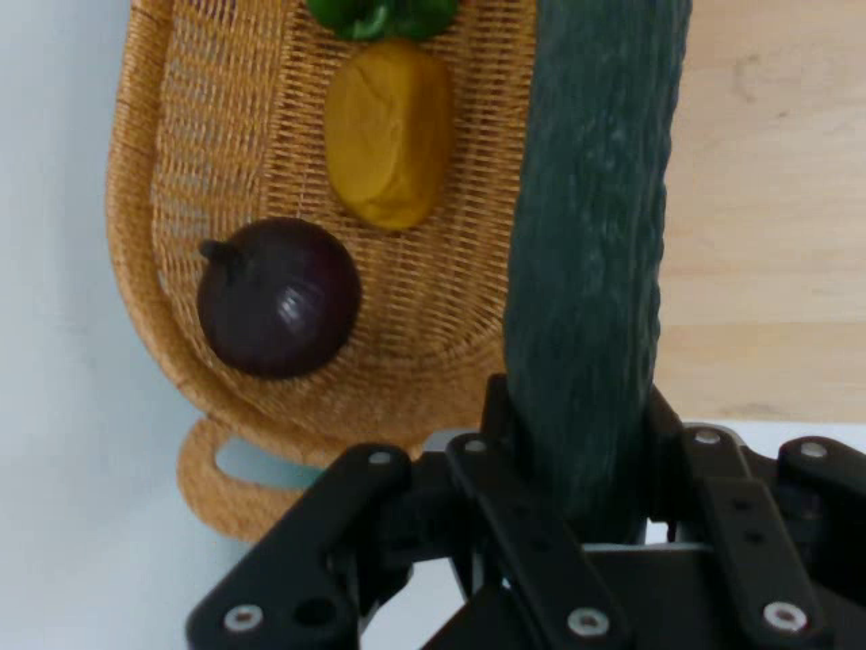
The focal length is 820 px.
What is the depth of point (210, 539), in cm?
47.2
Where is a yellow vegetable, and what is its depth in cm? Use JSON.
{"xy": [391, 134], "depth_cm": 37.7}
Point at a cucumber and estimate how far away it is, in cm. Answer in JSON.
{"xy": [596, 244], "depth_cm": 15.3}
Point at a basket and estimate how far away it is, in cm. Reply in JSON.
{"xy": [188, 163], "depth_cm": 43.9}
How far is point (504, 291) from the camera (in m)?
0.410
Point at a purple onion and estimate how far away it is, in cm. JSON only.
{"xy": [278, 298], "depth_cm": 37.8}
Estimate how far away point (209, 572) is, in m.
0.470
